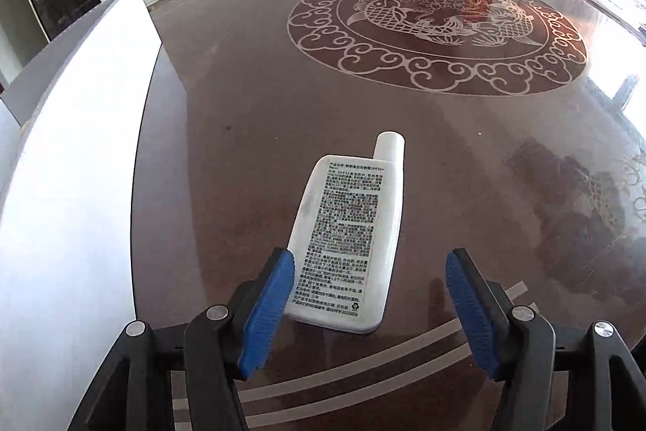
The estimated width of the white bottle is 4.9 centimetres.
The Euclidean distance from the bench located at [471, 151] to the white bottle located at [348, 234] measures 9.6 centimetres.
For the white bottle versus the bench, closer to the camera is the white bottle.
